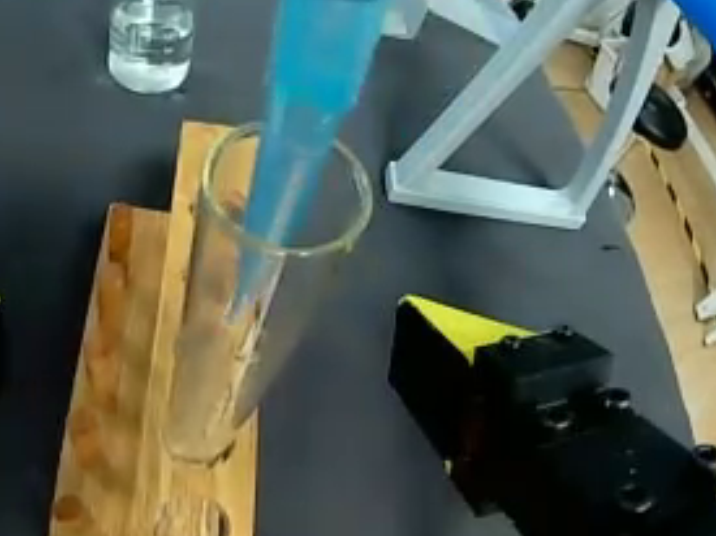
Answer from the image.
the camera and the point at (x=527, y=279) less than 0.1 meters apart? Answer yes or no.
no
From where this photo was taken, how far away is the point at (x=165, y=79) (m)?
0.333 meters
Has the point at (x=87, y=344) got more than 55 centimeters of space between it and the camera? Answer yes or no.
no
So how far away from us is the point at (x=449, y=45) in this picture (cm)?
49.5 centimeters
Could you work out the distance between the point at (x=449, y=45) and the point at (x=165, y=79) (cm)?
28.6 centimeters
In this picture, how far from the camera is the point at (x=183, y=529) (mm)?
205 millimeters
